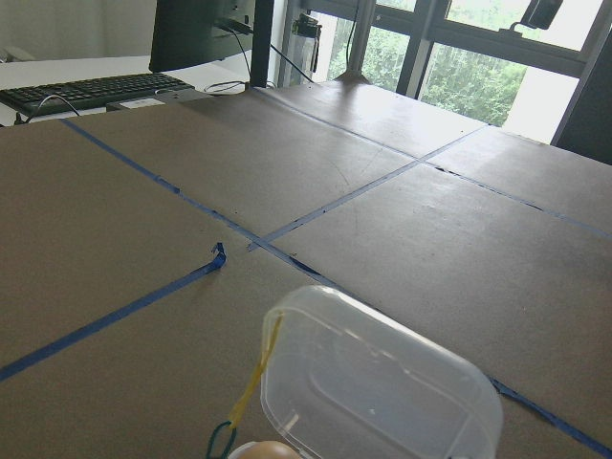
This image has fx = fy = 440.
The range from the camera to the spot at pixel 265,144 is 705 millimeters.
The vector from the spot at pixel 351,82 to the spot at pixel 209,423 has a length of 1059 millimeters.
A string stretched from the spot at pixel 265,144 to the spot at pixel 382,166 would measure 188 millimeters.
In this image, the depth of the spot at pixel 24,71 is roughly 1122 millimeters.
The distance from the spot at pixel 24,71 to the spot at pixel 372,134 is 913 millimeters.
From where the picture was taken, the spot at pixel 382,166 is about 707 millimeters away.
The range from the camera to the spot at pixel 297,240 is 482 millimeters.
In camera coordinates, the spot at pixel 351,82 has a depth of 1186 millimeters.
